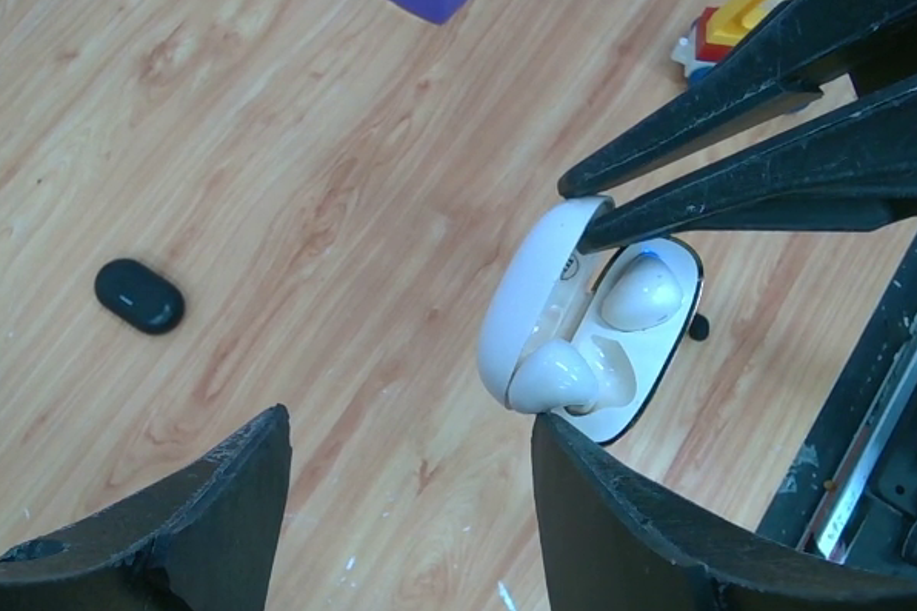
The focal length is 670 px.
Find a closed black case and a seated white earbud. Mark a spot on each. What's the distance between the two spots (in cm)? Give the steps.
Closed black case: at (137, 294), depth: about 45.0 cm
Seated white earbud: at (642, 293), depth: about 14.5 cm
Difference across the image: about 23.9 cm
Depth difference = 45.0 - 14.5 = 30.5 cm
Distance = sqrt(difference across the image^2 + depth difference^2) = sqrt(23.9^2 + 30.5^2) = 38.7 cm
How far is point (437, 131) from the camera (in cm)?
50.3
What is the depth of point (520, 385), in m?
0.14
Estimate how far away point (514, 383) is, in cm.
14.2
